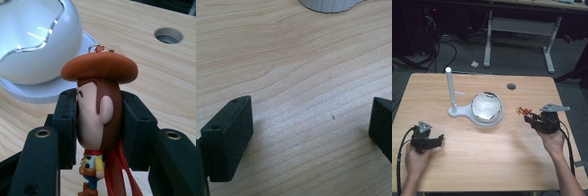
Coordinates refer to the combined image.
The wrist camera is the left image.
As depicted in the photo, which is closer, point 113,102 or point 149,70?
point 113,102

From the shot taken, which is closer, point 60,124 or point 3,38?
point 60,124

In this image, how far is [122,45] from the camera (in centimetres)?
32.8

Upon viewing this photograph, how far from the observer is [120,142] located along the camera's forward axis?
8.8 centimetres

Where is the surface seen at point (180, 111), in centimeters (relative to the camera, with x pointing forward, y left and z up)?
(24.7, -10.5, -1.8)

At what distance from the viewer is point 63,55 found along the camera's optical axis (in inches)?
8.12

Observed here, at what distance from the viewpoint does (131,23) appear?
36.8 cm

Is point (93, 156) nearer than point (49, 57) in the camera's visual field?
Yes

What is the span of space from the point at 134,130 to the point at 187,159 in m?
0.02

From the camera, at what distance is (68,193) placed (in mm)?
186

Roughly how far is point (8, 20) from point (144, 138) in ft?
0.88

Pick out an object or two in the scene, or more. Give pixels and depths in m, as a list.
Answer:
- brown hat (100, 68): 0.085 m

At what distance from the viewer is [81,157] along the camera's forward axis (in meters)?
0.21

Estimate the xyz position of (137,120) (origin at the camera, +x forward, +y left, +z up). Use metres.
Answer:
(0.073, -0.015, -0.009)

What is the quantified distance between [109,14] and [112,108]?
353 millimetres

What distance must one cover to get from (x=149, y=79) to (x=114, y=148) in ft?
0.69

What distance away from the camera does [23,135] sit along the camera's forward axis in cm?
22.3

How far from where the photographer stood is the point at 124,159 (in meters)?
0.08
